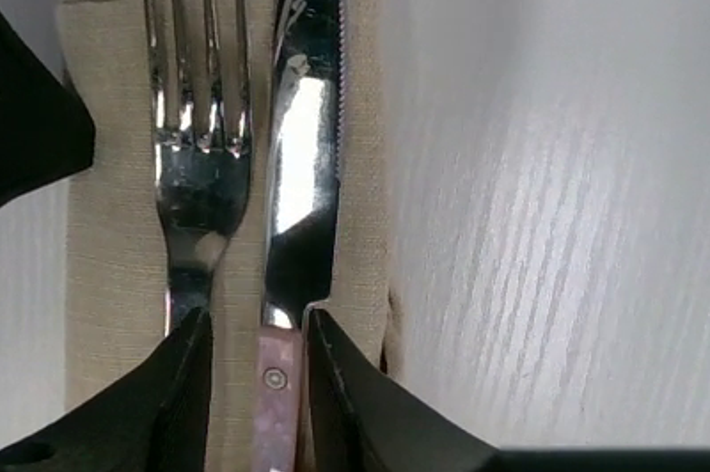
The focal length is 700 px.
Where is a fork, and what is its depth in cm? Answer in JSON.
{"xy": [201, 157], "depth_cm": 15.9}
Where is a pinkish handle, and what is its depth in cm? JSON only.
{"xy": [279, 364], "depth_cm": 16.7}
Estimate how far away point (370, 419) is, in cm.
8.8
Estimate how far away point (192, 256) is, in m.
0.165
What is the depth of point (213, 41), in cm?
15.1
